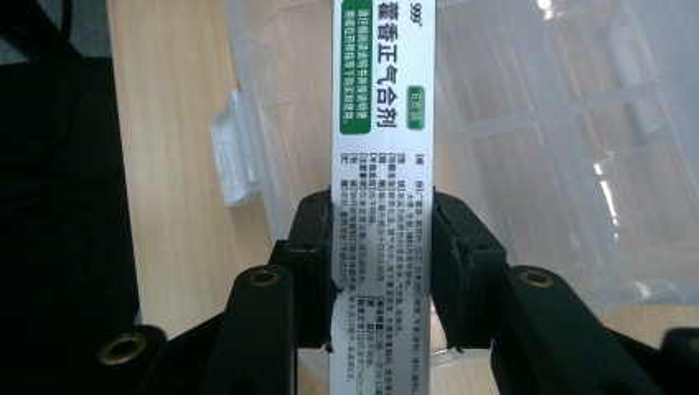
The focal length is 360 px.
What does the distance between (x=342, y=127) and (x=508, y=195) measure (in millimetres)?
261

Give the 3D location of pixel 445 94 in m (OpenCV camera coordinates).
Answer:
(0.090, -0.096, 0.328)

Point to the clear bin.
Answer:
(534, 165)

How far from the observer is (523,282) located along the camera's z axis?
2.73 inches

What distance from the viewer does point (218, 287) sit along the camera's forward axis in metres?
0.306

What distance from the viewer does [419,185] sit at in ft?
0.317

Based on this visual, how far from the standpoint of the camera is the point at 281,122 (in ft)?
1.070

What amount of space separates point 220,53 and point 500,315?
0.345 m

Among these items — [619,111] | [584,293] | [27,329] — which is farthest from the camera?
[27,329]

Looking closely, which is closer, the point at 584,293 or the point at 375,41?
the point at 375,41

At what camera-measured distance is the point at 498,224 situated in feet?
1.021

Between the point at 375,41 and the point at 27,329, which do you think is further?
the point at 27,329

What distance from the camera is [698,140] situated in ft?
1.050

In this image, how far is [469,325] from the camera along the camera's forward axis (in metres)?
0.077

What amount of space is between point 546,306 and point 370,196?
49 millimetres

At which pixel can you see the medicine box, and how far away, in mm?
(379, 124), 97 mm

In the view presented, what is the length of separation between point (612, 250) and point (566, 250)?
4.0 cm

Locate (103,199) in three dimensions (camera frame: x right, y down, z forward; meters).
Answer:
(-0.260, 0.002, 0.377)

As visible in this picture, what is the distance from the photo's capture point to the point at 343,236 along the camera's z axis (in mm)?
98
